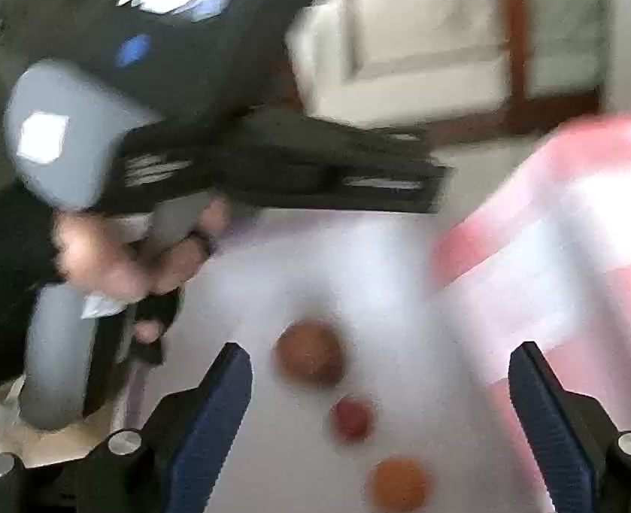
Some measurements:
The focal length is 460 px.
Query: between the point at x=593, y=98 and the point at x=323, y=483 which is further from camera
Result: the point at x=593, y=98
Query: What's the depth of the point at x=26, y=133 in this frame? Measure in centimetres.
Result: 11.4 cm
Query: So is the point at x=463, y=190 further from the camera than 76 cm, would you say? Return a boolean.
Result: true
